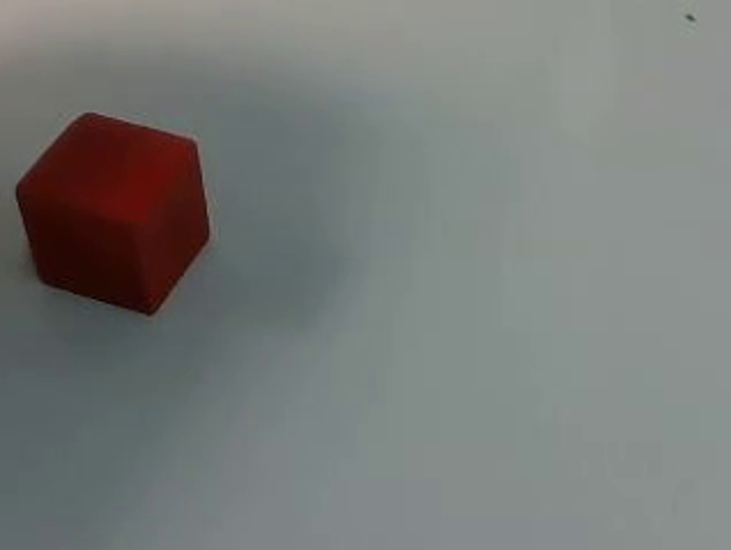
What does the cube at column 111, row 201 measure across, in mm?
76
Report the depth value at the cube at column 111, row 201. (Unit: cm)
49.6
